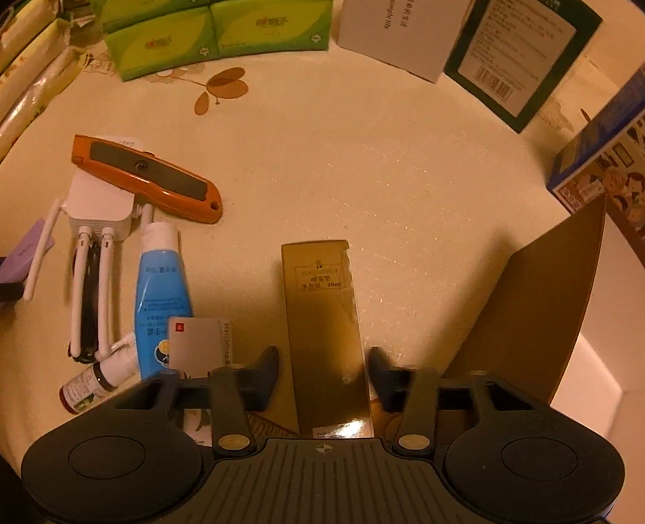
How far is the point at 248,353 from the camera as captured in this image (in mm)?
194

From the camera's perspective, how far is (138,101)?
27.1 centimetres

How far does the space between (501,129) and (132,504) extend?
0.416m

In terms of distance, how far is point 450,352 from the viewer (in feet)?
0.673

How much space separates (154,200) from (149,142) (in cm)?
10.0

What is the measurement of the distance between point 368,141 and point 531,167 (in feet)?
0.650

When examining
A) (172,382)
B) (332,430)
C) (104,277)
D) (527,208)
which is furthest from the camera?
(527,208)

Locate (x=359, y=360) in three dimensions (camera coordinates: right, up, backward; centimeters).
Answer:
(1.8, -4.6, -14.0)

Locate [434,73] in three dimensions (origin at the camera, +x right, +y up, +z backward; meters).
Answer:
(0.133, 0.228, -0.299)

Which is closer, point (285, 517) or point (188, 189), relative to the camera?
point (285, 517)

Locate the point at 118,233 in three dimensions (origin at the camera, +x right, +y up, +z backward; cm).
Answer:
(-15.8, 2.4, -20.0)

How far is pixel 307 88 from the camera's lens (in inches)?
11.27

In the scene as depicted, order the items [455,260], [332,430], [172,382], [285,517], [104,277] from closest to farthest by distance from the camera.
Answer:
[285,517] < [172,382] < [332,430] < [104,277] < [455,260]

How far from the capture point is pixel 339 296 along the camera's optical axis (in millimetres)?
150

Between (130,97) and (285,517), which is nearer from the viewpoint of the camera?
(285,517)

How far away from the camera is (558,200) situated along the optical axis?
271 millimetres

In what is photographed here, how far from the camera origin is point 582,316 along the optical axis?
0.311 feet

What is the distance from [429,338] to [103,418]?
8.01 inches

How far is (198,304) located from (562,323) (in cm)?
21.8

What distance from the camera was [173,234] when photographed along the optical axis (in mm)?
199

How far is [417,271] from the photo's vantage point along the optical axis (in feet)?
0.737

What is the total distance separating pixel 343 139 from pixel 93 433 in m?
0.272

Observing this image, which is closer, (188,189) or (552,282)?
(552,282)
